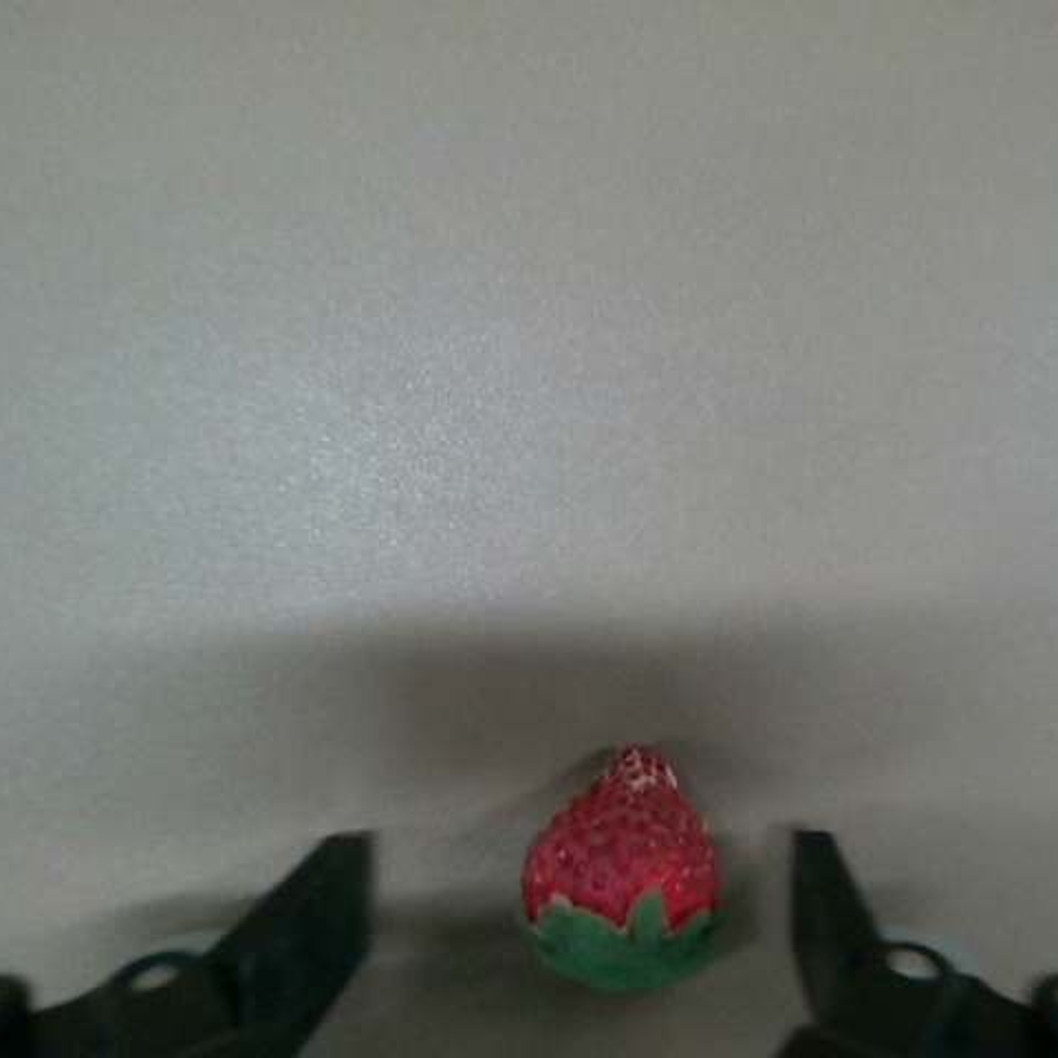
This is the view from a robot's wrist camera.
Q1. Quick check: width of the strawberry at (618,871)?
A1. About 0.032 m

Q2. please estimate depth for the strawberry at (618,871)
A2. About 0.127 m

